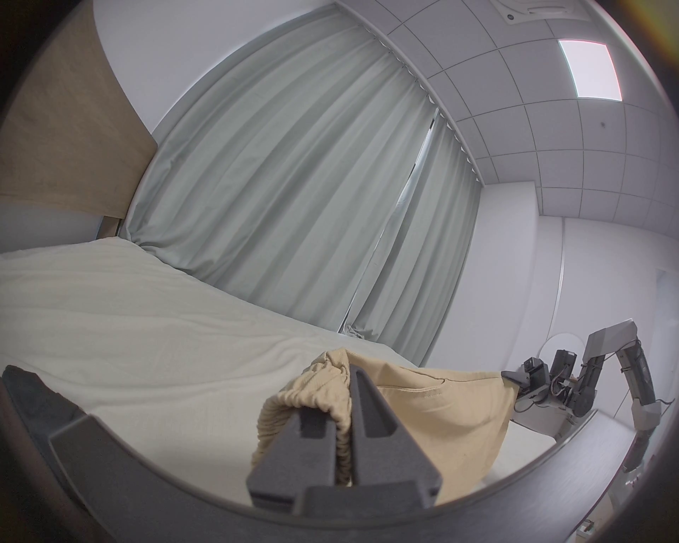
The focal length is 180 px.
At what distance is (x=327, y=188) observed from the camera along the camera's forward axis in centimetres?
104.9

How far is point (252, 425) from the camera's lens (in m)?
0.229

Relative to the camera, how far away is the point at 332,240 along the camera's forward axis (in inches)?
44.38

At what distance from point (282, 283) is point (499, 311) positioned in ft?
7.087

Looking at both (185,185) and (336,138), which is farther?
(336,138)

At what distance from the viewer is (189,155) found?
63.8 cm

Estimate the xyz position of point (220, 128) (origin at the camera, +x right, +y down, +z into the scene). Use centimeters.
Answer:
(-60.3, -72.9, 67.3)

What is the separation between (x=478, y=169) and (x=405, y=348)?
2.567 m

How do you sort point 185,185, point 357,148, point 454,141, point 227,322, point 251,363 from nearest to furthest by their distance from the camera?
point 251,363
point 227,322
point 185,185
point 357,148
point 454,141

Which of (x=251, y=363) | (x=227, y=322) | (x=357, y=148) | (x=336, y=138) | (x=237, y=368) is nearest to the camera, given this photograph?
(x=237, y=368)

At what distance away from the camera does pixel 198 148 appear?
651 mm

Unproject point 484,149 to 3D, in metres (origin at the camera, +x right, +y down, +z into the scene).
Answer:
(1.830, -1.548, 1.652)

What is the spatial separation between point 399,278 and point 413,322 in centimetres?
51.5

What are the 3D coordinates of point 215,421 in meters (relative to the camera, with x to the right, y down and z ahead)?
(-0.188, 0.227, 0.194)

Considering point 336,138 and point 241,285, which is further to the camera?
point 336,138

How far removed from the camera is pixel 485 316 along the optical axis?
1.648 meters

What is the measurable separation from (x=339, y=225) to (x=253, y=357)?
0.899m

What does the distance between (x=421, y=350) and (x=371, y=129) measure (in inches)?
82.86

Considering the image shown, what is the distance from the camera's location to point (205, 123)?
2.067ft

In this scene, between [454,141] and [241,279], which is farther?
[454,141]

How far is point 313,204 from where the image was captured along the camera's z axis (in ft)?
3.386

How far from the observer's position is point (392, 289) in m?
1.431

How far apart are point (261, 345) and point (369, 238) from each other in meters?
0.984
